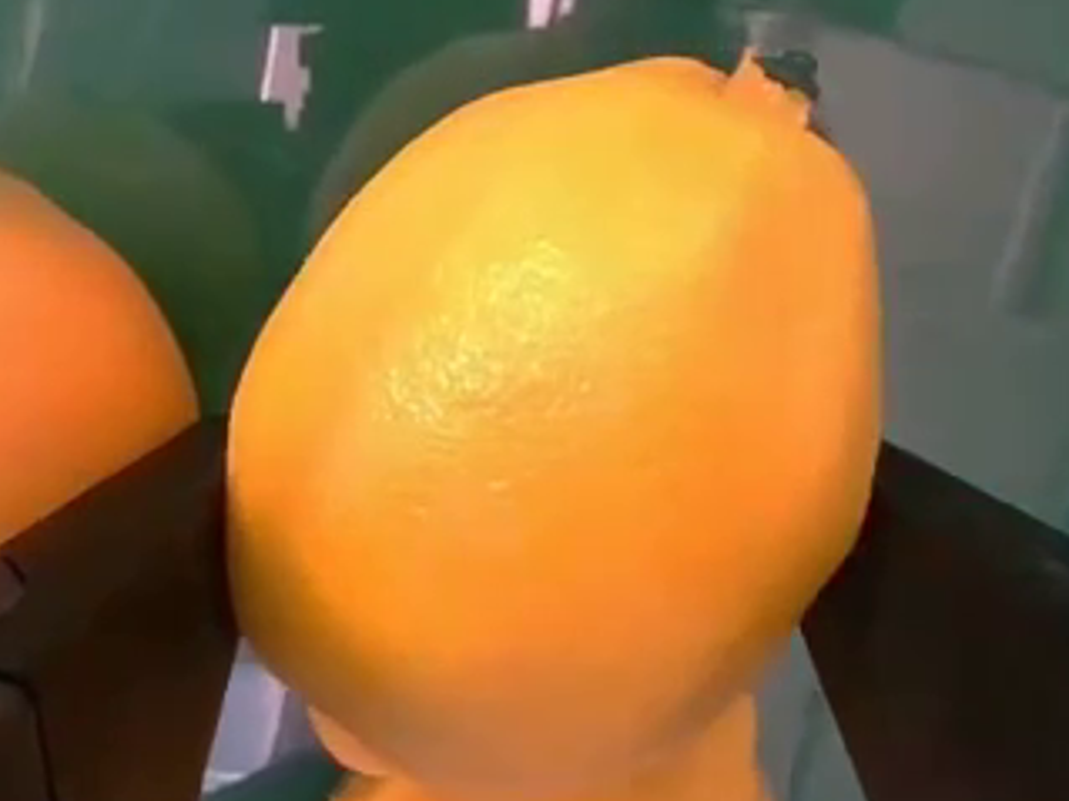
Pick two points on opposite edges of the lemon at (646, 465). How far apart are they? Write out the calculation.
True size ~ 5.1 cm
Opposite edges: (229, 465), (876, 465)
Size in the image = 876 - 229 = 647 px
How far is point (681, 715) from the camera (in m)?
0.082
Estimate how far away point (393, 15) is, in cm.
13.1
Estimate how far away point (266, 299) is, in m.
0.140
